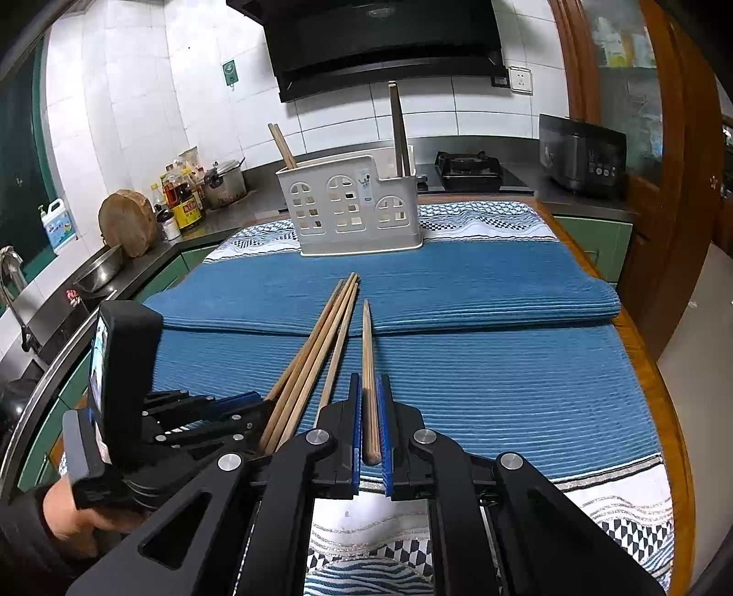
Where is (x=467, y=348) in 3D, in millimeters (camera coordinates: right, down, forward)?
(95, 33, 247)

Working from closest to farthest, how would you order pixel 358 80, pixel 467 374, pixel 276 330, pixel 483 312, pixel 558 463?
pixel 558 463, pixel 467 374, pixel 483 312, pixel 276 330, pixel 358 80

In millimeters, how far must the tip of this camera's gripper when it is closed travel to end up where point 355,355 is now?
137

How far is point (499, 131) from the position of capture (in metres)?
0.884

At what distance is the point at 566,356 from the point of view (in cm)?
21.1

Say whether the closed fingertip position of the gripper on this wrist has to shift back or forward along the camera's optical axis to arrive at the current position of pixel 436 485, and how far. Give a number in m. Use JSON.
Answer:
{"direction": "back", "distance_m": 0.068}

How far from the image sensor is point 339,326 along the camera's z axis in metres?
0.290

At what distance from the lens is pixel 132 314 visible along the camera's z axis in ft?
0.315

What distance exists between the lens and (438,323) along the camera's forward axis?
26.4 centimetres

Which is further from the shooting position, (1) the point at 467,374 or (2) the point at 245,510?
(1) the point at 467,374

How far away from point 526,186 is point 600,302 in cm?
61.4

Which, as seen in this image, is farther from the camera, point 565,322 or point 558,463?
point 565,322

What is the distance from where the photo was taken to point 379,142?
1.009m

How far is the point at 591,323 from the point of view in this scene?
231 mm

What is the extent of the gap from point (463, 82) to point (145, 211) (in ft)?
4.327

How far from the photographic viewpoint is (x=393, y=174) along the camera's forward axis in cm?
33.6

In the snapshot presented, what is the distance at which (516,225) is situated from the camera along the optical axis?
16.19 inches

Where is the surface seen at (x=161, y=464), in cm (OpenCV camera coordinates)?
(-10.5, 7.8, 10.1)

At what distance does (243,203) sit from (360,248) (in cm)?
88.0

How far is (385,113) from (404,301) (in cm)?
101.3

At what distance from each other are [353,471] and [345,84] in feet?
3.930

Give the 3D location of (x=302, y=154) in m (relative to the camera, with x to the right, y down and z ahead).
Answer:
(-0.281, -0.703, 1.099)

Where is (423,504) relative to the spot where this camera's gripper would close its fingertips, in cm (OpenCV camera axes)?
(3.7, 8.8, 2.0)

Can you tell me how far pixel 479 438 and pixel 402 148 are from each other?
1.015 feet

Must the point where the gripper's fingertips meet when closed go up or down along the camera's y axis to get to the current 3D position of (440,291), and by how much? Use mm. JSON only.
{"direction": "up", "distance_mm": 60}

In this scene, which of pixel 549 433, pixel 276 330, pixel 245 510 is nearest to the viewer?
pixel 245 510

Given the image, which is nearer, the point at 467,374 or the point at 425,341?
the point at 467,374
